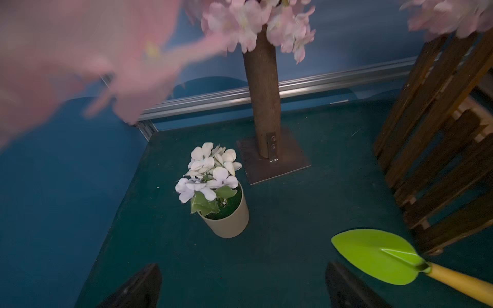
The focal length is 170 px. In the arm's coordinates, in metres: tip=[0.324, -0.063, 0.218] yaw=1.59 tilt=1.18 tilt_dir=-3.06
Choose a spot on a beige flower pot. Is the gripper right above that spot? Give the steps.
Beige flower pot: at (227, 219)
Going straight down, the gripper lands at: (265, 297)
Error right in the image: about -0.047 m
Error up in the image: about 0.085 m
Image right, in the arm's axes = (cos(yaw), sin(yaw)) = (cos(1.59), sin(1.59)) = (-0.019, 1.000)
Image up, in the arm's axes = (-sin(yaw), cos(yaw)) = (-1.000, -0.019)
Move = error right * image right + error up * image up = -0.047 * (-0.019, 1.000) + 0.085 * (-1.000, -0.019) = (-0.084, -0.049) m
Goal = tip + move = (0.324, -0.063) + (-0.084, -0.049) = (0.240, -0.112) m
Length of the move = sqrt((-0.084)^2 + (-0.049)^2) = 0.097 m
Lined up (within 0.02 m)? 0.097 >= 0.02, so no
